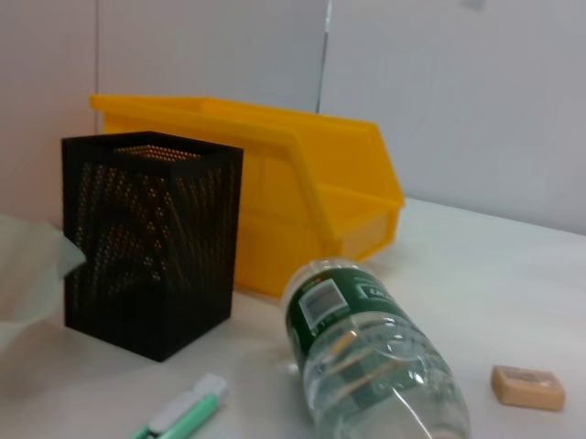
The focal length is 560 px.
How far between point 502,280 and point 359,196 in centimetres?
14.7

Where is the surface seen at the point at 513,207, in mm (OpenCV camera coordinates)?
(296, -19, 736)

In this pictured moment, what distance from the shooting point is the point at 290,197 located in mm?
364

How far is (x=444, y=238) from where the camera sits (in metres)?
0.603

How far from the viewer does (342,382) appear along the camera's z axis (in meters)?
0.220

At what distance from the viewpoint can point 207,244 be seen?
31.5cm

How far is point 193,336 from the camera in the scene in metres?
0.325

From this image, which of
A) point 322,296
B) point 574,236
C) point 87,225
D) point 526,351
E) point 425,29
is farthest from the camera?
point 425,29

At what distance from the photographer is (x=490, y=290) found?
464mm

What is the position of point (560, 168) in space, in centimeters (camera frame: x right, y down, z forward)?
(34.1, -6.6, 70.2)

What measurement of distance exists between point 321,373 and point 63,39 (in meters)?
0.364

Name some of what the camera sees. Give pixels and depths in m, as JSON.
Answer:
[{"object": "bottle", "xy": [366, 358], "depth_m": 0.222}, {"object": "pen holder", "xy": [151, 242], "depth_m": 0.286}]

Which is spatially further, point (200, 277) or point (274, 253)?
point (274, 253)

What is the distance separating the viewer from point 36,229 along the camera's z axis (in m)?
0.321

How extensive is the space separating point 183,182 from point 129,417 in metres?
0.114

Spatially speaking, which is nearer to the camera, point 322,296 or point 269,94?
point 322,296

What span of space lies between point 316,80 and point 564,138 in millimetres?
340

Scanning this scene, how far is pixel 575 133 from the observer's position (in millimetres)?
687
